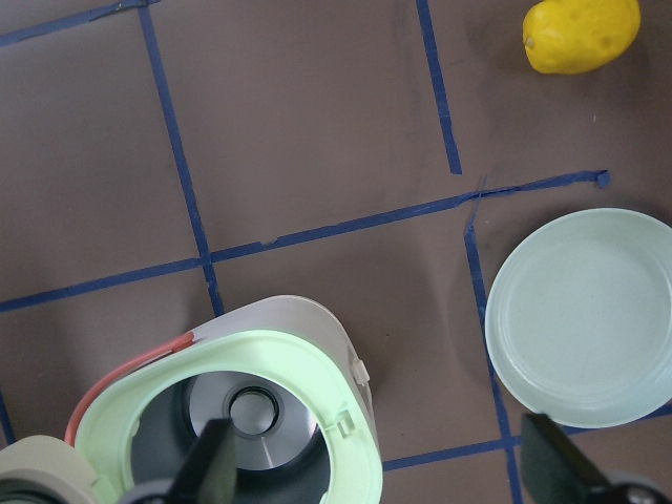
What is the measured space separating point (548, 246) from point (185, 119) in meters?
0.346

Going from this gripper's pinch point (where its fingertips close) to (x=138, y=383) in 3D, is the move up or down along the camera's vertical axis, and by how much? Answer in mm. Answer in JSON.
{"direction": "down", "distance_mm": 22}

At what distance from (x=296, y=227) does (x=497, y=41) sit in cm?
24.2

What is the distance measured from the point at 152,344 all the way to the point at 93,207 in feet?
0.464

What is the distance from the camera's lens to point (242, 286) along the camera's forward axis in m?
0.458

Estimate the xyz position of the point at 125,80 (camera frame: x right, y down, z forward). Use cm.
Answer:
(-19.6, -15.2, 43.7)

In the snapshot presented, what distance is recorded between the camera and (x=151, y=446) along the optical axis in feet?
1.191

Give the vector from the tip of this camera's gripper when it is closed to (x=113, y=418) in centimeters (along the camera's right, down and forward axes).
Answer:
(-15.4, 4.6, 14.3)

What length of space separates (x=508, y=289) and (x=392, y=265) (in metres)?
0.106

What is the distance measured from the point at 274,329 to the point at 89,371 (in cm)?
27.6

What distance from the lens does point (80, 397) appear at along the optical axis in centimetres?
47.9

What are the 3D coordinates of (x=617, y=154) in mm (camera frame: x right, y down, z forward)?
(247, -84, 433)

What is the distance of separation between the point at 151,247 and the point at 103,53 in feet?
0.589

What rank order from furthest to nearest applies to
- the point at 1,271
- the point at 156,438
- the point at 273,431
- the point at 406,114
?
the point at 1,271
the point at 406,114
the point at 273,431
the point at 156,438

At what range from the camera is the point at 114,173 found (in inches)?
17.67

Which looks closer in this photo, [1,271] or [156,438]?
[156,438]

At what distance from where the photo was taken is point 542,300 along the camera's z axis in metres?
0.441

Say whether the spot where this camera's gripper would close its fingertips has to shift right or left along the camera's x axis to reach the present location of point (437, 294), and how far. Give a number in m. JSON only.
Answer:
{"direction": "right", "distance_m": 0.078}

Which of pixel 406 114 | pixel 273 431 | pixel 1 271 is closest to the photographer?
pixel 273 431

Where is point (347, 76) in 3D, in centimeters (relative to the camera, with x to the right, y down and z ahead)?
(0.4, -15.4, 43.2)

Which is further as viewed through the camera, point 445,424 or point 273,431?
point 445,424

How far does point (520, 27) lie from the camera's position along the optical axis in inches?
16.61

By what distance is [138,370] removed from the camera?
12.53 inches

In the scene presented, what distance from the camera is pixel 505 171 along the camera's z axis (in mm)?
438

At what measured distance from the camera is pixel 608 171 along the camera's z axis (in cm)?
43.5

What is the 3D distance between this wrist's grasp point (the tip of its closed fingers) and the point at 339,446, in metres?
0.139

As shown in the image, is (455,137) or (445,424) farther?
(445,424)
